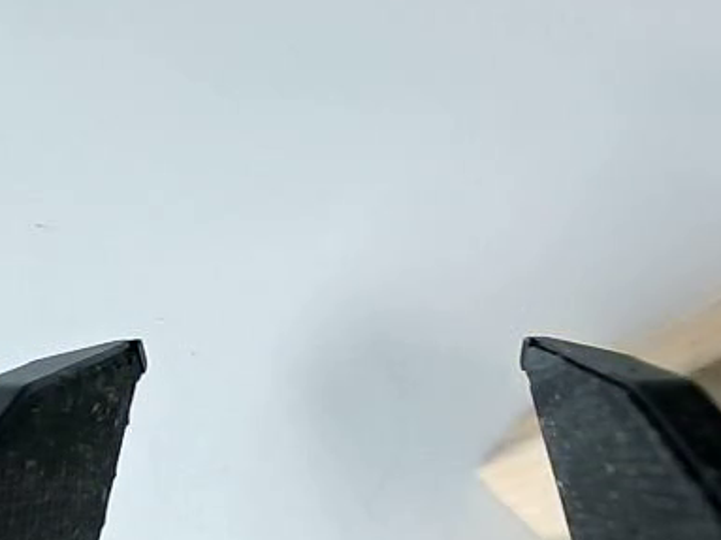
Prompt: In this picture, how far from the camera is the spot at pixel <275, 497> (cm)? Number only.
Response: 12.4

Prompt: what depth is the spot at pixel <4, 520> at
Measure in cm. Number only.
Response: 5.7

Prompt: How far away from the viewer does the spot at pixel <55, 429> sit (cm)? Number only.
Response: 6.8

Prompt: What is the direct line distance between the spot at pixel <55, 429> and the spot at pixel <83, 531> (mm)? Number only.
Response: 17

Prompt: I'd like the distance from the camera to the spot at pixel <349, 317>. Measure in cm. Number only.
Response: 15.1

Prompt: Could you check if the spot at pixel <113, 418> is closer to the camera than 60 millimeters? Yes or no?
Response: No

